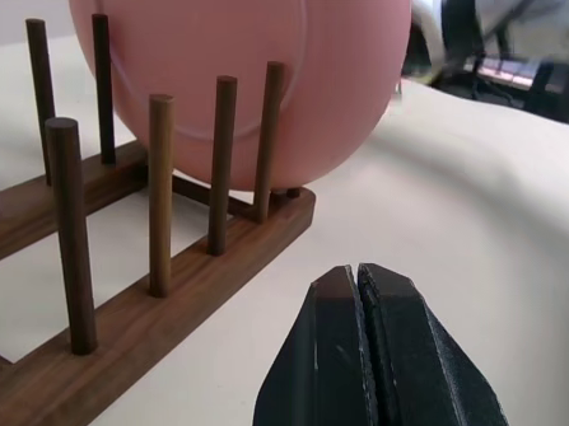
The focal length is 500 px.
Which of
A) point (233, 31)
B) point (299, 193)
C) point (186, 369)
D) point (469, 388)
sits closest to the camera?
point (469, 388)

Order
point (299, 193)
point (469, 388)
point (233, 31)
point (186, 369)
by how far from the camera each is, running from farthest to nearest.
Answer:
point (299, 193), point (233, 31), point (186, 369), point (469, 388)

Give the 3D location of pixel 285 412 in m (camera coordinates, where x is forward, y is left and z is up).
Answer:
(0.063, 0.000, -0.026)

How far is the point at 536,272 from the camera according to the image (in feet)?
0.94

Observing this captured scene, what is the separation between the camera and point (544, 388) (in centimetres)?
20.4

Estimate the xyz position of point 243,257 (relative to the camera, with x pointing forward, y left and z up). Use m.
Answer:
(0.233, 0.019, -0.021)

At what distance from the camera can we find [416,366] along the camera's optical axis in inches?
2.56

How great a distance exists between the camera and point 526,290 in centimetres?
26.9

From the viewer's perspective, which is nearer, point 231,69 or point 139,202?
point 231,69

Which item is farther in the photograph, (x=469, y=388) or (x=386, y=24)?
(x=386, y=24)

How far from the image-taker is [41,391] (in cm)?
15.0

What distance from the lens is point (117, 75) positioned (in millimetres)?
274

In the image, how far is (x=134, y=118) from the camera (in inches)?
11.11

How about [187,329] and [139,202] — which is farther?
[139,202]

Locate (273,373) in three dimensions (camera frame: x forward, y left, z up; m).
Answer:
(0.070, 0.002, -0.023)

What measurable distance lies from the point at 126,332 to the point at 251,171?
11.1cm

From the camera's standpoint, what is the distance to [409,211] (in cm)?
33.2

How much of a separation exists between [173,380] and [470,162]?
0.34 m

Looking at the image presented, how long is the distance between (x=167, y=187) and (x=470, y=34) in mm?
268

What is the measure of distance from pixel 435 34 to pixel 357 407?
33.9cm

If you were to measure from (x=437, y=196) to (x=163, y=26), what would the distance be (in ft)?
0.71

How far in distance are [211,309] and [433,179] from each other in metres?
0.23

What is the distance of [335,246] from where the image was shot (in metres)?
0.28
